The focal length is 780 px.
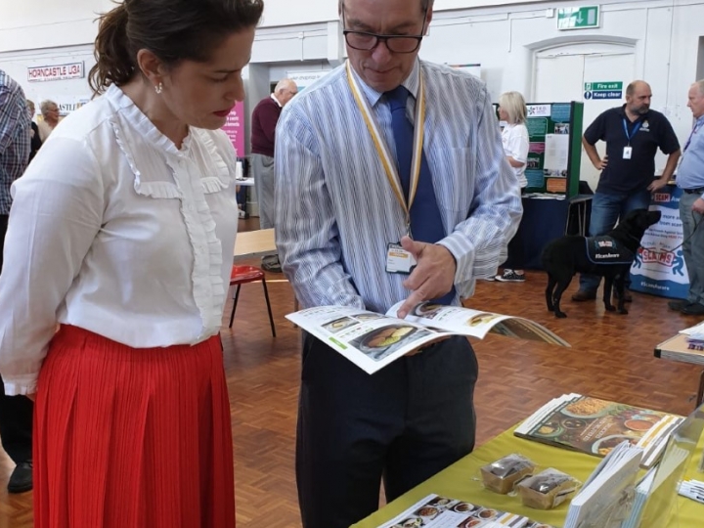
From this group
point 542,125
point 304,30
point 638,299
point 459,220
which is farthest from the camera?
point 304,30

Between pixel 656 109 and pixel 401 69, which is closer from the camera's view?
pixel 401 69

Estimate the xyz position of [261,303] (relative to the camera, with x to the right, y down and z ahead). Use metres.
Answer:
(-0.71, 0.31, 6.08)

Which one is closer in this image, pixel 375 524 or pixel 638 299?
pixel 375 524

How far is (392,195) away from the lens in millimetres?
1526

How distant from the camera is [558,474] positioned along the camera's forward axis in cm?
149

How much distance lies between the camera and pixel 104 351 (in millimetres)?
1356

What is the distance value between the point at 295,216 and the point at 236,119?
10.0m

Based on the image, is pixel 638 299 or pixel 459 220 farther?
pixel 638 299

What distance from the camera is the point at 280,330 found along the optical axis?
5.31m

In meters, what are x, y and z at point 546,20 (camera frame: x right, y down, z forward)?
(2.09, -2.62, 8.43)

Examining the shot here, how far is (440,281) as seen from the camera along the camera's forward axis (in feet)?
4.77

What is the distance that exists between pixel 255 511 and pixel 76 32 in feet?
37.7

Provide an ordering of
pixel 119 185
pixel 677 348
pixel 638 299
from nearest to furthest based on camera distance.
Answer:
pixel 119 185, pixel 677 348, pixel 638 299

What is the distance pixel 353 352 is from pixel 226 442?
17.6 inches

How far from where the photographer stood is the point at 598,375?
4.45 meters

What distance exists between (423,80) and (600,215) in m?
5.34

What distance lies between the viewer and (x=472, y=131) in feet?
5.23

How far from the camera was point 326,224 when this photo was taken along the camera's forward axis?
60.8 inches

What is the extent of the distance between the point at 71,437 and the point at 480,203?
0.91 metres

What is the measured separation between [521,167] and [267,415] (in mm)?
4167

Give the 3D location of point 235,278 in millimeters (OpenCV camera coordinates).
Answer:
(-693, 84, 4620)

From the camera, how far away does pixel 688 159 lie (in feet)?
19.6
